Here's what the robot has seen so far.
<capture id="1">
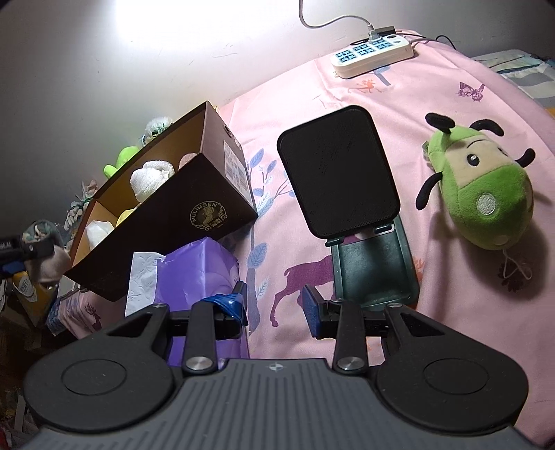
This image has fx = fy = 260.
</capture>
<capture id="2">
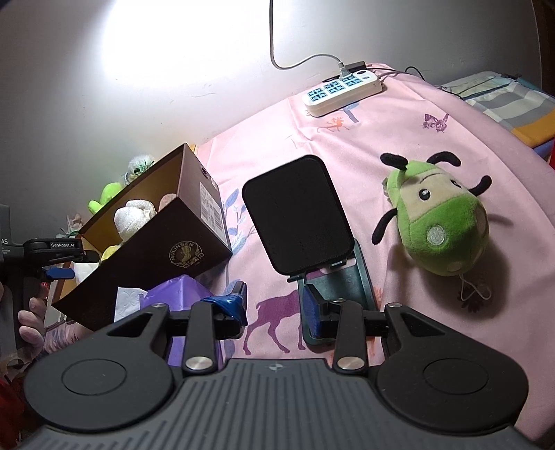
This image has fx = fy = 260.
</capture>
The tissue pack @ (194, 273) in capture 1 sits 230 mm from the camera.
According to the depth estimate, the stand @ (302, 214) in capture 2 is 201 mm from the camera.
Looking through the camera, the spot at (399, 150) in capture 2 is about 328 mm away.
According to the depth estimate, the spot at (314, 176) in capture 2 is 192 mm from the camera.
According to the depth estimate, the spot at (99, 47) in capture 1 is 463 mm from the camera.
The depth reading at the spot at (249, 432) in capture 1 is 36 mm.
